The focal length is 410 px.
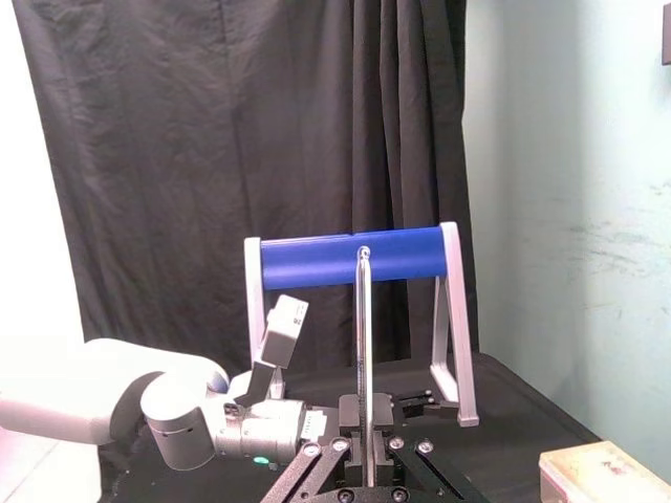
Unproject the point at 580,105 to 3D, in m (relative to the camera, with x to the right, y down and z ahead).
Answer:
(0.498, -0.317, 0.847)

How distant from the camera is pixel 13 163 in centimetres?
130.8

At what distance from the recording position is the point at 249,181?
127.4 cm

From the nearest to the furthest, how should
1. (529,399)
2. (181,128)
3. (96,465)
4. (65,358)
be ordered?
(65,358), (529,399), (181,128), (96,465)

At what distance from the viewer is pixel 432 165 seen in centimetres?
89.7

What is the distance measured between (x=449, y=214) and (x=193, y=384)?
66.7 centimetres

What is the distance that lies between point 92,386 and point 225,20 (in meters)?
1.15

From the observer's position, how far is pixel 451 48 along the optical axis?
2.886 feet

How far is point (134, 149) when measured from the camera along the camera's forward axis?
133.3 cm

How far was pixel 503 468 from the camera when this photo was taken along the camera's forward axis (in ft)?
1.58

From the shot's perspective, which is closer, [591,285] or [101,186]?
[591,285]

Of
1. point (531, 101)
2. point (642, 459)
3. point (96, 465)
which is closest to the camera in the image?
point (642, 459)

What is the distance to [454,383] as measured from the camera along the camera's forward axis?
2.154 ft

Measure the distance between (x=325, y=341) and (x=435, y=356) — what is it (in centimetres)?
54.3

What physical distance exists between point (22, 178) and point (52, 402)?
1.26 m

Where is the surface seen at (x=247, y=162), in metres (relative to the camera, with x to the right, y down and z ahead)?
(-0.281, -0.292, 1.263)

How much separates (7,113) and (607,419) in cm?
187.2

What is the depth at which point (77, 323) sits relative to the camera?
4.751ft

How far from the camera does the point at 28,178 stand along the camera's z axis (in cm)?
134.1

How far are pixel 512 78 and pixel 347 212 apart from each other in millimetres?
554

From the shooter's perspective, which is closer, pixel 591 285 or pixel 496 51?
pixel 591 285

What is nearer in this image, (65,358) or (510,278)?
(65,358)

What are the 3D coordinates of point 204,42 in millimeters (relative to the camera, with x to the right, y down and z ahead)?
(-403, -646, 1225)
